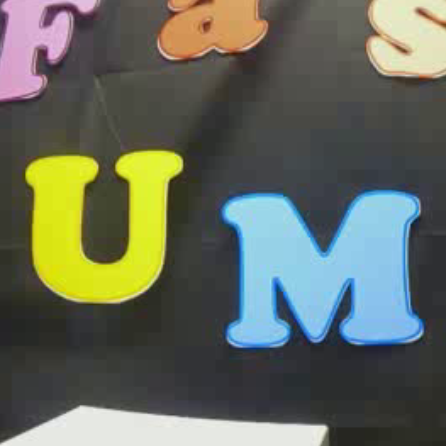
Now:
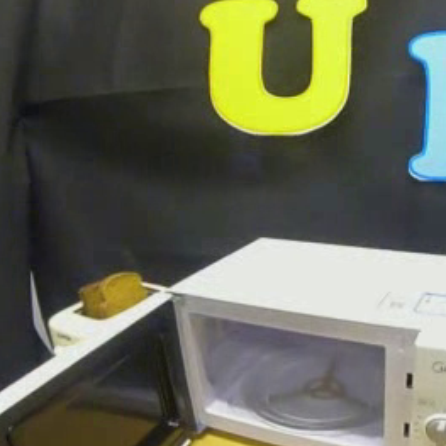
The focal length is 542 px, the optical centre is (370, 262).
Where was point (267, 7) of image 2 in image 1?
[88, 167]
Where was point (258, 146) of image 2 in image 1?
[81, 310]
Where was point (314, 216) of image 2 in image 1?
[135, 382]
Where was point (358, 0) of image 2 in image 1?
[174, 162]
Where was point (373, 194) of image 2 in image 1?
[192, 361]
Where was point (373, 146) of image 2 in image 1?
[191, 313]
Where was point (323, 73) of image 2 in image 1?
[139, 240]
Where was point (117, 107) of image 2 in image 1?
out of view
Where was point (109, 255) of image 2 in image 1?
out of view
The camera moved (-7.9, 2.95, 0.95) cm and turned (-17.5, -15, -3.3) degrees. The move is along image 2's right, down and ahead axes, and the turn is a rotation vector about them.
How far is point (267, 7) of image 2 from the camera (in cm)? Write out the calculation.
In image 1: (88, 167)
Lens distortion: too large to triangulate
Depth ≈ 92.7 cm
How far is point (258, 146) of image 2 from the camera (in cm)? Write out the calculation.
In image 1: (81, 310)
Lens distortion: too large to triangulate
Depth ≈ 101.9 cm
